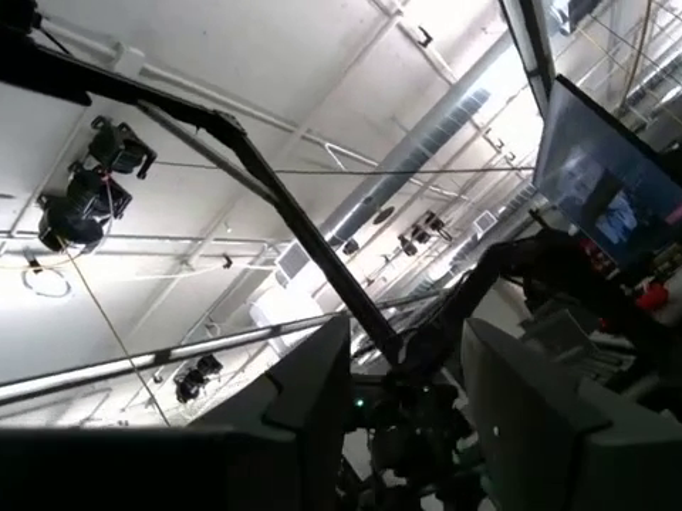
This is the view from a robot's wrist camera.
Q1. what depth is the point at (512, 118) at
Answer in a sentence.
A1. The depth of the point at (512, 118) is 4.89 m.

Q2. How far is the point at (222, 322) from me, looking through this camera? Answer in a sentence.
A2. The point at (222, 322) appears at a camera distance of 4.81 m.

Q3. Let me know the depth of the point at (250, 345). Answer in a sentence.
A3. The camera's distance to the point at (250, 345) comes out to 4.82 m.

Q4. If you measured straight from the point at (74, 178) to the point at (512, 118) with a ruler, what would you get? Answer in a sentence.
A4. The point at (74, 178) and the point at (512, 118) sit about 4.15 m from each other.

